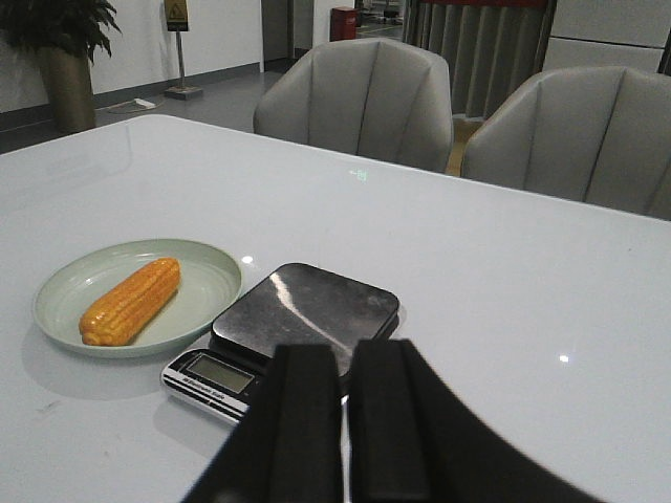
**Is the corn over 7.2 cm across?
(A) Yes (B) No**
(B) No

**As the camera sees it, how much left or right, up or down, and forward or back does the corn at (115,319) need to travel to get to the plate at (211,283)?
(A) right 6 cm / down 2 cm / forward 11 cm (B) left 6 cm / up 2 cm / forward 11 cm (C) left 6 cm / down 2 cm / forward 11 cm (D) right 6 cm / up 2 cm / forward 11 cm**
(D) right 6 cm / up 2 cm / forward 11 cm

